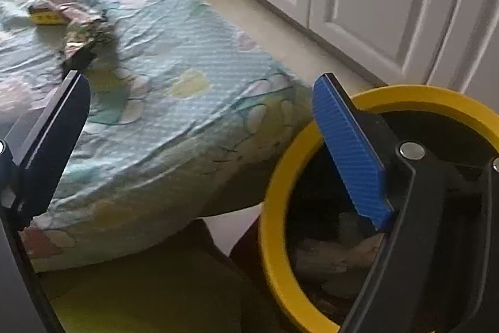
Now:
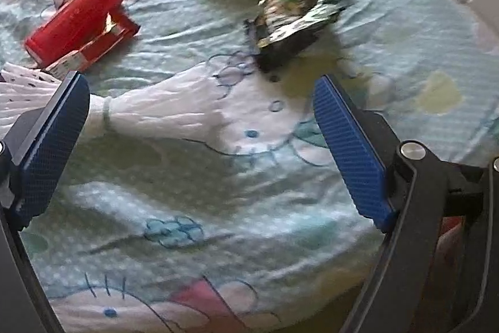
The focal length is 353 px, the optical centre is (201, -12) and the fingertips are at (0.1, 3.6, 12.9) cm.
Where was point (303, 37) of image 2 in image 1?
[85, 55]
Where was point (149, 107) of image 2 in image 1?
out of view
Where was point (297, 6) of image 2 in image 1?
[84, 35]
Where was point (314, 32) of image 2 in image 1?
[90, 51]
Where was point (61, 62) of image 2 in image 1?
out of view
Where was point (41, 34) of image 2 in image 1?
out of view
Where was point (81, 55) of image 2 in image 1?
out of view
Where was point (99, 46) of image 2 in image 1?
out of view
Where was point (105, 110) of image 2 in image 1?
out of view
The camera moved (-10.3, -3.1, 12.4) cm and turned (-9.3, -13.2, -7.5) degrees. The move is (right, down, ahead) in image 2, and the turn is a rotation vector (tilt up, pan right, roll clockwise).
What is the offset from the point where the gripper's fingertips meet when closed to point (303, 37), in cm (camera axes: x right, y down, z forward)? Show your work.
Match in image 1: (85, 55)
Lens distortion: too large to triangulate
Depth ≈ 21.2 cm
Right of the camera ≈ 6.4 cm
Down from the camera ≈ 3.1 cm
From the fingertips = (right, down, depth) - fingertips = (6.4, 3.1, 21.2) - (0.1, 3.6, 12.9) = (6.3, -0.5, 8.3) cm
Between the fingers? no
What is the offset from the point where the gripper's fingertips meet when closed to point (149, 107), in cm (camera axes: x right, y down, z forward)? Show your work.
Match in image 1: out of view, so can't triangulate
Depth ≈ 18.4 cm
Right of the camera ≈ -2.9 cm
Down from the camera ≈ 6.5 cm
From the fingertips = (right, down, depth) - fingertips = (-2.9, 6.5, 18.4) - (0.1, 3.6, 12.9) = (-3.0, 2.9, 5.5) cm
Between the fingers? no
